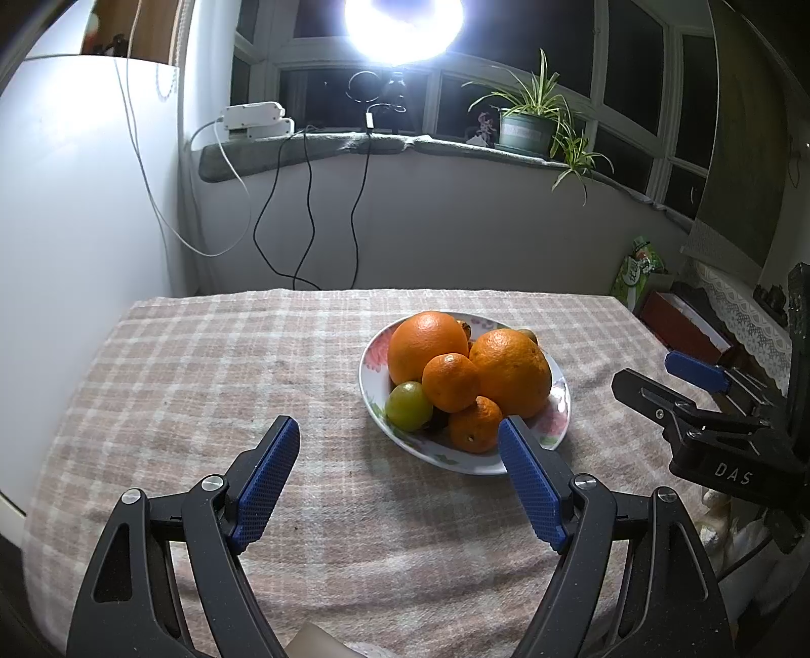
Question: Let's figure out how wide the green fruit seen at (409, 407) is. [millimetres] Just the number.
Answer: 29

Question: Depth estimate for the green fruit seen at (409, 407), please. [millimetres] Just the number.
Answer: 196

